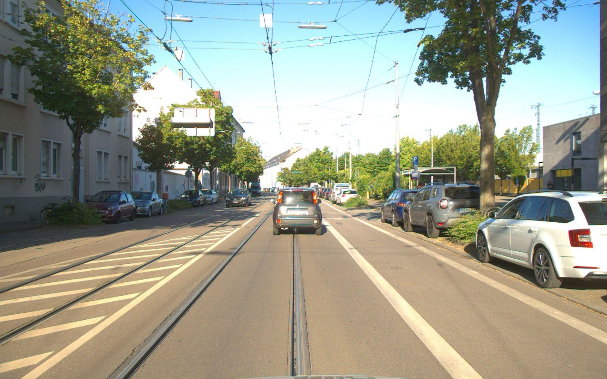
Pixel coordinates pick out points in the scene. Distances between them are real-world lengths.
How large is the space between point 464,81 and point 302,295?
11175 millimetres

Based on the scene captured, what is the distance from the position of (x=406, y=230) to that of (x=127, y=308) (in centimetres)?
1315

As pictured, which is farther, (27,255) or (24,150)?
(24,150)

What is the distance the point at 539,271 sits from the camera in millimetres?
8355

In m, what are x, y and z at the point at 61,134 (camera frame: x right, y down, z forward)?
(-12.72, -2.57, 26.31)

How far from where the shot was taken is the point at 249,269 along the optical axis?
31.5 ft

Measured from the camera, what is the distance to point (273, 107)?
84.2 ft

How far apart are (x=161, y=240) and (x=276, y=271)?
689 cm

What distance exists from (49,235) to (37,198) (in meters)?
7.52

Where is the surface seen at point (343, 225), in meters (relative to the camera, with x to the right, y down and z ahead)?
(1.50, 1.56, 21.62)

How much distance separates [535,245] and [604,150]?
342 inches

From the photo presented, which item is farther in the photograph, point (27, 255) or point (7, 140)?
point (7, 140)

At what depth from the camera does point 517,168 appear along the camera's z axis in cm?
6060

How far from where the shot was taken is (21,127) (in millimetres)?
22421

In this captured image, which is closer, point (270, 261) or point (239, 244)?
point (270, 261)

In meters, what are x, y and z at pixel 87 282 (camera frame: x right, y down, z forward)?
(-3.61, 1.50, 8.34)

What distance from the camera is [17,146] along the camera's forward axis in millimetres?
22682

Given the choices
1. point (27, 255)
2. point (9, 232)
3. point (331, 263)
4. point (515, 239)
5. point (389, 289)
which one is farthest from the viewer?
point (9, 232)

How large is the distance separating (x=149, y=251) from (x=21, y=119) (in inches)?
548

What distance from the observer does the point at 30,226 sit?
20.1 meters

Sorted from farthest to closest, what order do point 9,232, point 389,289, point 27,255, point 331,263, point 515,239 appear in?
1. point 9,232
2. point 27,255
3. point 331,263
4. point 515,239
5. point 389,289

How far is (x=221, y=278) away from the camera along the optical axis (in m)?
8.79

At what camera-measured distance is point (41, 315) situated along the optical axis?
621 cm
